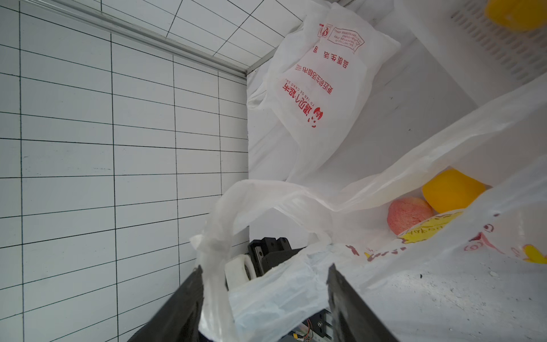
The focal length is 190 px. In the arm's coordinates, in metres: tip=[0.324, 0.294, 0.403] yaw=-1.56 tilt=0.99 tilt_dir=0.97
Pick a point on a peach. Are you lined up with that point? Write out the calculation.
Peach: at (410, 214)
Going straight down, the gripper lands at: (433, 210)
Offset right in the image: about -0.027 m
Offset up in the image: about -0.009 m
Image right, in the arm's axes = (cos(yaw), sin(yaw)) = (cos(-1.56), sin(-1.56)) = (0.011, -1.000)
Image up, in the arm's axes = (-sin(yaw), cos(yaw)) = (1.000, 0.011)
Move = offset right * image right + offset up * image up = -0.027 * (0.011, -1.000) + (-0.009) * (1.000, 0.011) = (-0.009, 0.027) m
Goal = tip + move = (0.324, 0.294) + (-0.009, 0.027) = (0.315, 0.321) m
Distance to move = sqrt((-0.009)^2 + 0.027^2) = 0.028 m
Lined up (within 0.02 m)? 0.028 >= 0.02, so no
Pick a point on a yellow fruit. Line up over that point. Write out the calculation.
Yellow fruit: at (453, 193)
Going straight down, the gripper lands at: (433, 210)
Offset right in the image: about 0.026 m
Offset up in the image: about 0.029 m
Image right, in the arm's axes = (cos(yaw), sin(yaw)) = (cos(-1.56), sin(-1.56)) = (0.011, -1.000)
Image up, in the arm's axes = (-sin(yaw), cos(yaw)) = (1.000, 0.011)
Move = offset right * image right + offset up * image up = 0.026 * (0.011, -1.000) + 0.029 * (1.000, 0.011) = (0.029, -0.026) m
Goal = tip + move = (0.324, 0.294) + (0.029, -0.026) = (0.353, 0.268) m
Distance to move = sqrt(0.029^2 + (-0.026)^2) = 0.039 m
Lined up before moving (within 0.02 m)? 0.039 >= 0.02, so no
